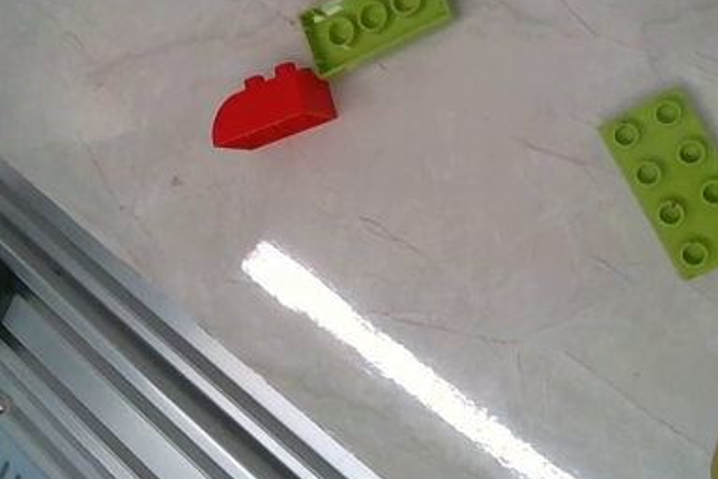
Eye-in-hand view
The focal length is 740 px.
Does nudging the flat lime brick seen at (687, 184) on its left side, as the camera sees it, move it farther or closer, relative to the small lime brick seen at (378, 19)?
farther
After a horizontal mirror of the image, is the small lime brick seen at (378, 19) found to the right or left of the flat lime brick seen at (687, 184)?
right
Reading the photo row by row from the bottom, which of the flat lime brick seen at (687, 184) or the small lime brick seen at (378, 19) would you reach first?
the flat lime brick
